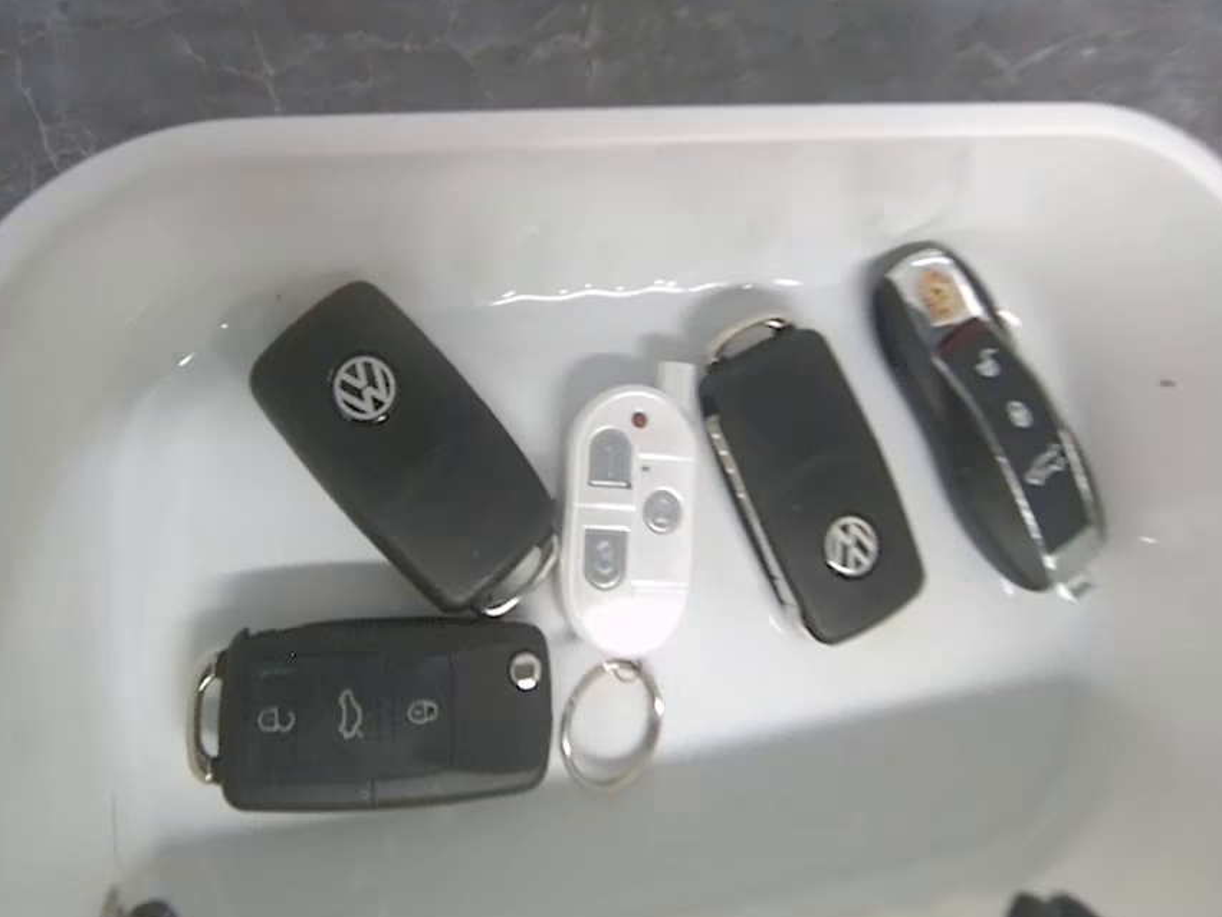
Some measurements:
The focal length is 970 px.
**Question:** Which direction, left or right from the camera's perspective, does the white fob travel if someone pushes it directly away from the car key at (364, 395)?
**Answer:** right

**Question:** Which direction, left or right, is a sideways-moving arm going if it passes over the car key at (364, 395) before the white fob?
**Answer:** right

